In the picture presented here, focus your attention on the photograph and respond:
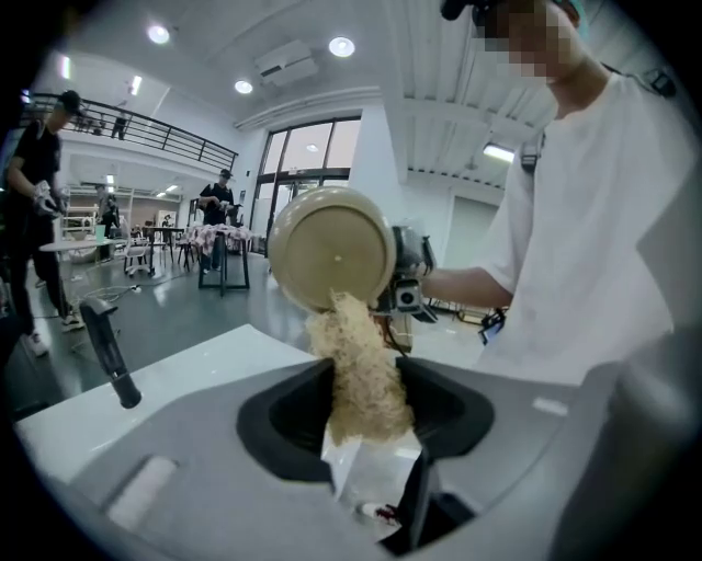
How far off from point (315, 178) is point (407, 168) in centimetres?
266.7

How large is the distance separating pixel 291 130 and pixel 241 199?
113.63 inches

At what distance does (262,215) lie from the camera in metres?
4.853

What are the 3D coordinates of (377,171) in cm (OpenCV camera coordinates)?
(40.3, -245.1, 344.3)

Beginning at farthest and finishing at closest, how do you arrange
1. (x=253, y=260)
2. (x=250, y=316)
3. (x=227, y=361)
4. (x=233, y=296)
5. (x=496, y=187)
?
(x=253, y=260)
(x=496, y=187)
(x=233, y=296)
(x=250, y=316)
(x=227, y=361)

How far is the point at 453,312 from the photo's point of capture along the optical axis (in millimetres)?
3330

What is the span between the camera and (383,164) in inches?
133.45

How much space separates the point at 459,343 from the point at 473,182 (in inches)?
137.13

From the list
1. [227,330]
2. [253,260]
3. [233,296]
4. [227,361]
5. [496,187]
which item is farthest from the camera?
[253,260]

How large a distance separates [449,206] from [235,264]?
4.913 metres

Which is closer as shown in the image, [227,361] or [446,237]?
[227,361]

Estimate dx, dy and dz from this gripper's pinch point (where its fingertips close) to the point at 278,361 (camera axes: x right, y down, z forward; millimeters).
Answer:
(-204, 147, 236)

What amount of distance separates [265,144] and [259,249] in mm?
3851

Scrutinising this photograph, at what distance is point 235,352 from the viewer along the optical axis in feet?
1.056

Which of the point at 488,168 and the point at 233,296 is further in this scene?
the point at 488,168

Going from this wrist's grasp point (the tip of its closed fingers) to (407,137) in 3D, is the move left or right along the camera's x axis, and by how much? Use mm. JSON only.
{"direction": "right", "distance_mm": 715}

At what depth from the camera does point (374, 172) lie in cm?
346.5

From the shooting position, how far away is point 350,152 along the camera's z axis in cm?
391.0

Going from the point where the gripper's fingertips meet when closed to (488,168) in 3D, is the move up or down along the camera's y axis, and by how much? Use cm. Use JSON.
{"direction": "up", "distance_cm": 211.5}

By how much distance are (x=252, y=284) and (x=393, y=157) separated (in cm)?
391.5

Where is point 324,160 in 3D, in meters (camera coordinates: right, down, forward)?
(-1.035, -3.333, 4.094)

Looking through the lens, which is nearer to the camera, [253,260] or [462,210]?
[462,210]

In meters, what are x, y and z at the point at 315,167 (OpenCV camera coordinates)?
(-1.312, -3.212, 4.215)

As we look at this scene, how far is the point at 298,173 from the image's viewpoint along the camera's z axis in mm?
4267

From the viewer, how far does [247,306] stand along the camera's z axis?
1613 mm

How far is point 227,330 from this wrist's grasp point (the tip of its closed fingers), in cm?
155.5

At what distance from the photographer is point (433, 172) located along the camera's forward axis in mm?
3153
